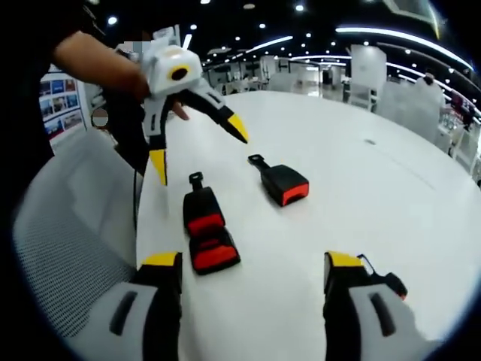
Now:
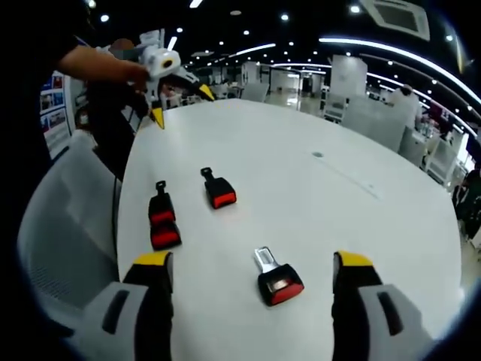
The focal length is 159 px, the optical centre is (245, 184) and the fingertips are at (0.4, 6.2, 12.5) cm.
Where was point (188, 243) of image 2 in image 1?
[251, 259]
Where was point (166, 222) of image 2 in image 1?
[214, 231]
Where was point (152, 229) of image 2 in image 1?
[193, 240]
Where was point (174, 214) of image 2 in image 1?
[223, 217]
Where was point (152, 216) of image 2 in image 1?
[190, 222]
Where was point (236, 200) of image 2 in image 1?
[307, 194]
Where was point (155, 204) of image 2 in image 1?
[191, 203]
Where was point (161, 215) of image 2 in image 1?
[203, 220]
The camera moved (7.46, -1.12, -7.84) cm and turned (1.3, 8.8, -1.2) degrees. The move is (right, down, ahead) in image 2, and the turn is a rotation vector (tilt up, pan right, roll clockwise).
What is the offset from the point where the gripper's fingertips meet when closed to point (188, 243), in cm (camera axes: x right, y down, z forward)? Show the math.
Match in image 1: (251, 259)
Lens distortion: too large to triangulate
Depth by eye ≈ 23.6 cm
Right of the camera ≈ -9.5 cm
Down from the camera ≈ 9.8 cm
Offset = (right, down, depth) − fingertips = (-9.5, 9.8, 23.6) − (0.4, 6.2, 12.5) = (-9.9, 3.6, 11.1) cm
Between the fingers? no
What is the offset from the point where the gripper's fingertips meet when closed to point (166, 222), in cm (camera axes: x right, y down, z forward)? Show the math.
Match in image 1: (214, 231)
Lens distortion: too large to triangulate
Depth by eye ≈ 24.2 cm
Right of the camera ≈ -13.6 cm
Down from the camera ≈ 6.7 cm
Offset = (right, down, depth) − fingertips = (-13.6, 6.7, 24.2) − (0.4, 6.2, 12.5) = (-14.0, 0.5, 11.7) cm
Between the fingers? no
